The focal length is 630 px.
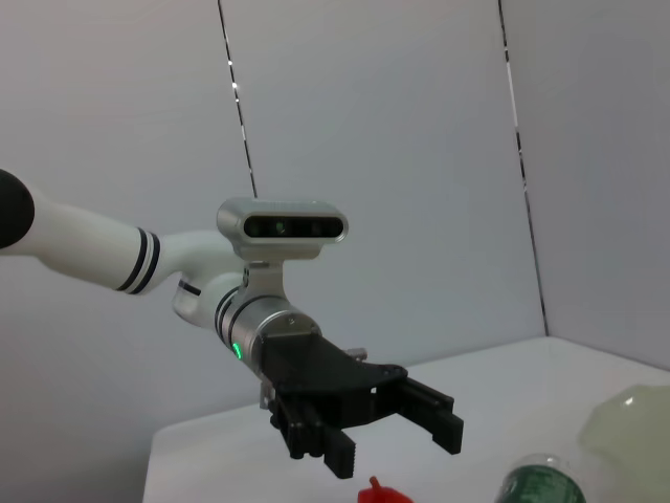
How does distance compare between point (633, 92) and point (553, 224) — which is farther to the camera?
point (553, 224)

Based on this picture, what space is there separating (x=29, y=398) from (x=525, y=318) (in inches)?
27.55

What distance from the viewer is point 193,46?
2.741 feet

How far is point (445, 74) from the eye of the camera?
907 mm

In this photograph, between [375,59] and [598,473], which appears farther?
[375,59]

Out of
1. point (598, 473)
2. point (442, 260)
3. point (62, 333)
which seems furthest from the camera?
point (442, 260)

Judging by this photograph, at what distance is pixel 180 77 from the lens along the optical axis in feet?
2.740

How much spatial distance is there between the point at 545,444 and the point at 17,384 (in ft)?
2.104

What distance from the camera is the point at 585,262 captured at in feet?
2.787

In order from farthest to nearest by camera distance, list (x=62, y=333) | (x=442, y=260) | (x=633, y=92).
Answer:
1. (x=442, y=260)
2. (x=62, y=333)
3. (x=633, y=92)

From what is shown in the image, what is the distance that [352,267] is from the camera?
0.908m

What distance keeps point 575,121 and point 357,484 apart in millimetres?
522

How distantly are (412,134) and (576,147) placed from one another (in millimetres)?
220

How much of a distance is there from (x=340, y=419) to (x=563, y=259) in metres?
0.625

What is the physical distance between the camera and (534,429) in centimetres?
64.6

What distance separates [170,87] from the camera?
833mm

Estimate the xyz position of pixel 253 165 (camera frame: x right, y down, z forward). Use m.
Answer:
(-0.121, -0.120, 0.866)

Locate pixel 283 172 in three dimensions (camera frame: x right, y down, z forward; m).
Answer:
(-0.082, -0.112, 0.875)

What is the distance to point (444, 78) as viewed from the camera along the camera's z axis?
2.976 ft

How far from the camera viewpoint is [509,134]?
0.933 m

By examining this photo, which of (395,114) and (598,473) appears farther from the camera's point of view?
(395,114)

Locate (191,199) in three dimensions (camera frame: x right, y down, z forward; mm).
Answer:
(-203, -72, 853)

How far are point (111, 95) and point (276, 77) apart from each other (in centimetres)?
21.5
